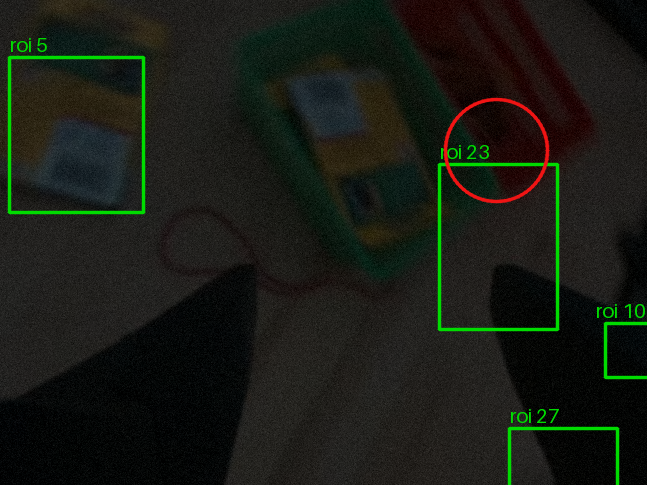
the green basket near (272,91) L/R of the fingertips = left
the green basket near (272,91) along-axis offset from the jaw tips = 22.8 cm
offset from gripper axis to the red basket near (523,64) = right 13.5 cm; up 0.3 cm
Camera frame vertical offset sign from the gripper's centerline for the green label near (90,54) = up
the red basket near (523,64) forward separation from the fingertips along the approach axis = 31.7 cm
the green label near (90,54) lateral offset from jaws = left 14.4 cm
